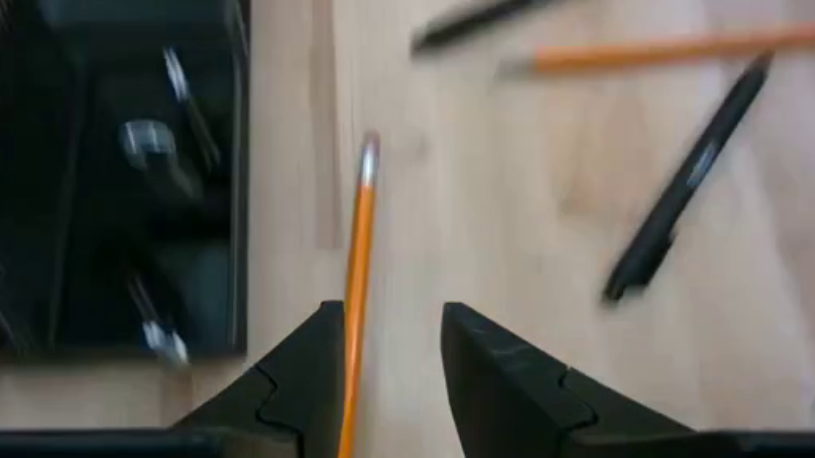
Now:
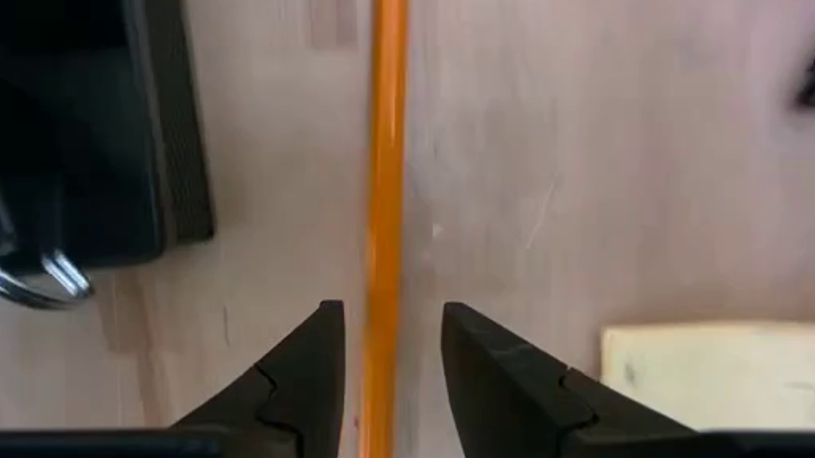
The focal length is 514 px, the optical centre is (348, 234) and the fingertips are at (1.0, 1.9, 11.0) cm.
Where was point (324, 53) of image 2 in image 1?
[324, 251]
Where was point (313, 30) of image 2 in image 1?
[318, 239]
